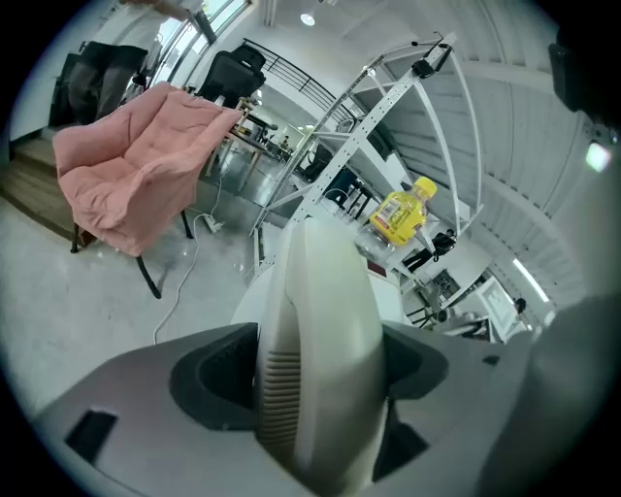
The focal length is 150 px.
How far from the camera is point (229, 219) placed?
44.86 inches

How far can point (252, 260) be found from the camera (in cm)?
108.7

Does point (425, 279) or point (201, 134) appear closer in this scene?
point (201, 134)

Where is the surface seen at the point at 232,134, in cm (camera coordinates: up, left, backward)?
(82.7, 58.0, -81.9)

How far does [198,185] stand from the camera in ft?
2.91

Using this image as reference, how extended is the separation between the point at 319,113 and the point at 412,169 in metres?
5.66

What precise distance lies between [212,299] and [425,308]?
97.05 inches

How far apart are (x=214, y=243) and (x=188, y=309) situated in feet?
1.72

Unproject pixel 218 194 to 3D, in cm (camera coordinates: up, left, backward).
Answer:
(41.5, 72.1, -97.5)

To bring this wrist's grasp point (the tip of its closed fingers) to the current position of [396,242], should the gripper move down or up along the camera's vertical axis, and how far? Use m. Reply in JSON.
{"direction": "up", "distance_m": 0.061}

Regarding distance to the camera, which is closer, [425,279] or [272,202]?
[272,202]

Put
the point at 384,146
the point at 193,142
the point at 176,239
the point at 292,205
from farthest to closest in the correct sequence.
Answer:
the point at 292,205 → the point at 176,239 → the point at 384,146 → the point at 193,142

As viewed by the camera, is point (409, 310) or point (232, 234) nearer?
point (232, 234)

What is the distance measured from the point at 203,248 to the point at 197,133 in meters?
0.70

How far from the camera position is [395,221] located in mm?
165

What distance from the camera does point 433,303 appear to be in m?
1.48

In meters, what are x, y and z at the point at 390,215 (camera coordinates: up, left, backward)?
(0.041, -0.098, -0.169)

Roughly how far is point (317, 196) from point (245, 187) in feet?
3.21

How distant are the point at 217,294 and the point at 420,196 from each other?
96.0cm

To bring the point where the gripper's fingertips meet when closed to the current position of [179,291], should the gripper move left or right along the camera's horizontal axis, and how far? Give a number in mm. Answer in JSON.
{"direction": "left", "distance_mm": 710}

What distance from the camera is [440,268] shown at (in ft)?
12.23

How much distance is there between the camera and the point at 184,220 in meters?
0.75

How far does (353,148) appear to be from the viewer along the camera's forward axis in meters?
0.50

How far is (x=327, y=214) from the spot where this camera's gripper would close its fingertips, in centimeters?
63.9

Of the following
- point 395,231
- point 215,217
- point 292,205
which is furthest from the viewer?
point 292,205

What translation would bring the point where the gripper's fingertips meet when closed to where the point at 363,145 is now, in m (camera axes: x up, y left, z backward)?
(0.470, -0.197, -0.389)

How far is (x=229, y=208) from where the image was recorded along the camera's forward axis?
108.3cm
